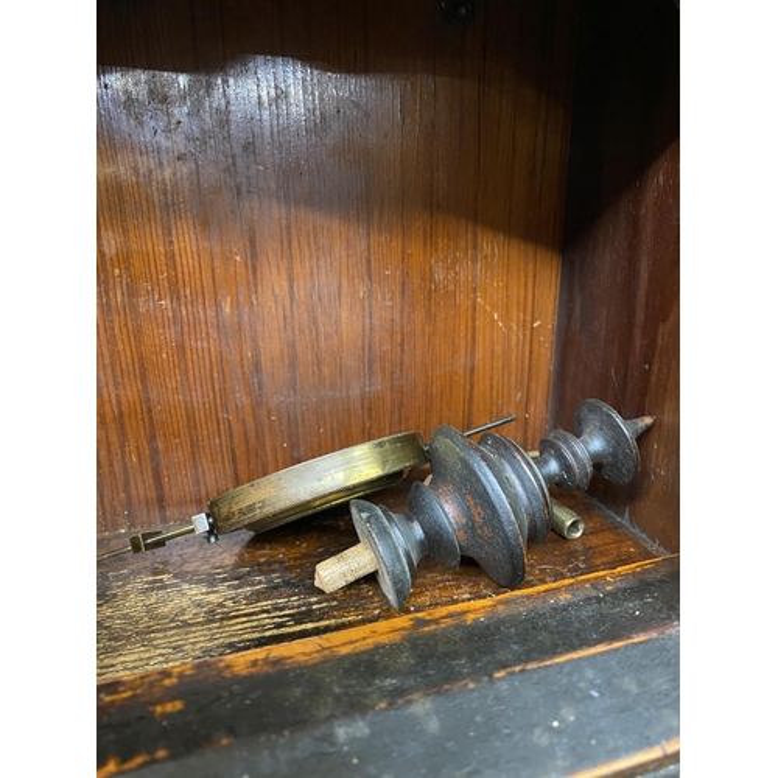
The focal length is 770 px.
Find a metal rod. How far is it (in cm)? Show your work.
Location: (148, 542)
Edges: (97, 557), (193, 528)
Size in the image = √((193 − 97)² + (557 − 528)²) = 100 px
Actual size ≈ 4.0 cm
Distance = focal length × actual size / size in the image = 770 × 4.0 / 100 = 30.8 cm
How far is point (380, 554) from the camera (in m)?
0.271
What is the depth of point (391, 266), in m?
0.361
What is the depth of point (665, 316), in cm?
30.6
